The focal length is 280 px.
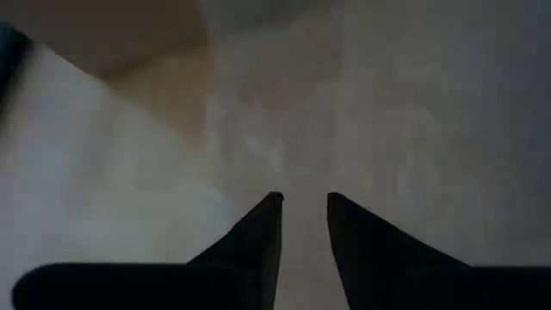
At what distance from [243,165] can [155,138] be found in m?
0.085

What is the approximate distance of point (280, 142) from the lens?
0.199 m

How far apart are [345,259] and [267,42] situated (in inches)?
7.72

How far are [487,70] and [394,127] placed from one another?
69 millimetres

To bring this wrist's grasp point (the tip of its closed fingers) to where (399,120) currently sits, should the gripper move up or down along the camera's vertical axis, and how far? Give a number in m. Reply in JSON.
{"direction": "up", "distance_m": 0.043}

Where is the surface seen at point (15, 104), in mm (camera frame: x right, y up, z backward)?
(-282, 57, -298)

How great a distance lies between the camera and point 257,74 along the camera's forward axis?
224mm

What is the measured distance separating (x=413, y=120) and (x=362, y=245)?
0.133 metres

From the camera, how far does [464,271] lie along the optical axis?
40 millimetres

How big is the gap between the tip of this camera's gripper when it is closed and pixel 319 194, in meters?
0.072

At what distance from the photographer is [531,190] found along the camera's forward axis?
0.488 feet

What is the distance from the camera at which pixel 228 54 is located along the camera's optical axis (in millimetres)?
239

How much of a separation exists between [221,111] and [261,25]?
3.35 inches

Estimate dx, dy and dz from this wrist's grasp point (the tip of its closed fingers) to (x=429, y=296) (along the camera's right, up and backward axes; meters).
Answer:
(0.016, -0.005, 0.062)

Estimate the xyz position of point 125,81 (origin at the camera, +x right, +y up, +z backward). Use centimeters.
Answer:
(-14.5, 7.3, -26.4)

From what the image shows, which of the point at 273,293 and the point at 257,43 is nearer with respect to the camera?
the point at 273,293

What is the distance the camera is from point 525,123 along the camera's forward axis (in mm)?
160

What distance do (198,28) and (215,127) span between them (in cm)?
8.7

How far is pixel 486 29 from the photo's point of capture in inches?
7.28

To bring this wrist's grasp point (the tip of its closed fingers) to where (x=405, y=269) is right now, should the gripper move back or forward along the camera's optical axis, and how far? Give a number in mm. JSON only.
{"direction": "back", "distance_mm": 54}

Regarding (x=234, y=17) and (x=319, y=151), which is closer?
(x=319, y=151)

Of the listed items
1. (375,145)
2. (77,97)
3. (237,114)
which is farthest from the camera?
(77,97)

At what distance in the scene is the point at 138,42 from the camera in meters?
0.229

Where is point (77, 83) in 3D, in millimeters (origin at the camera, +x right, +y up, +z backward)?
(-206, 76, -282)

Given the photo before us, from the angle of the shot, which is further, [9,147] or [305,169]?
[9,147]

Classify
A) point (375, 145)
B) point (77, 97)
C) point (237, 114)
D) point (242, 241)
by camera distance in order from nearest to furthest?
point (242, 241), point (375, 145), point (237, 114), point (77, 97)

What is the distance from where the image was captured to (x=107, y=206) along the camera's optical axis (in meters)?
0.221
